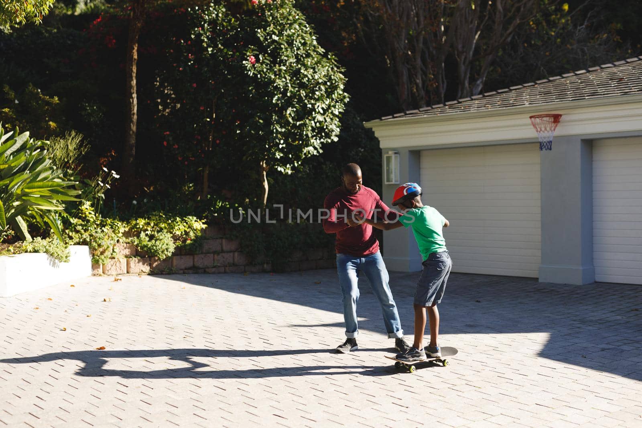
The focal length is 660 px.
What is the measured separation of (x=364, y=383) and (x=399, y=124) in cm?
911

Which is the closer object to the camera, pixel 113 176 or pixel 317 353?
pixel 317 353

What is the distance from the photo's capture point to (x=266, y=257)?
45.8 feet

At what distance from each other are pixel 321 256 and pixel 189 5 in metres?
6.14

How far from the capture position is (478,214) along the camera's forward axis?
13.4 metres

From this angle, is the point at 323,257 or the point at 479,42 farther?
the point at 479,42

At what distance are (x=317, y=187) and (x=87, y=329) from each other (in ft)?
28.0

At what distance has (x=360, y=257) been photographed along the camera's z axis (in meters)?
6.46

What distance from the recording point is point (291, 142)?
13.8m

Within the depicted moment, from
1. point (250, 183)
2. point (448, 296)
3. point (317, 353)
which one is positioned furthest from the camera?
point (250, 183)

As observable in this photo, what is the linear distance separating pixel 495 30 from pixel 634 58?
5074mm

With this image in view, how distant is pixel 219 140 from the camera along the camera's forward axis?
14.3m

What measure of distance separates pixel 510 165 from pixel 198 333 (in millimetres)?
7754

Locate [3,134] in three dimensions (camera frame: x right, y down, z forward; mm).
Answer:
(-5449, -1362, 11297)

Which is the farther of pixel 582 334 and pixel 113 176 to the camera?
pixel 113 176

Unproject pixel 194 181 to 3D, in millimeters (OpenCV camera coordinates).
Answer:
(-3031, -768, 15781)

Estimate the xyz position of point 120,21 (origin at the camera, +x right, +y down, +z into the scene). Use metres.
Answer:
(-4.66, -4.47, 15.33)

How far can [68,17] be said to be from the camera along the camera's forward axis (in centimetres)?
2283

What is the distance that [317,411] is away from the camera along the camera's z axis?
488 cm

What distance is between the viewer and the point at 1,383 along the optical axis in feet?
18.3

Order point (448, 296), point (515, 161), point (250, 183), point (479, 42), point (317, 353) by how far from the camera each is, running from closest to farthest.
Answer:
1. point (317, 353)
2. point (448, 296)
3. point (515, 161)
4. point (250, 183)
5. point (479, 42)

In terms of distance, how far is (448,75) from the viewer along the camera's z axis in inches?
864

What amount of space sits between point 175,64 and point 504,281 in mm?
8183
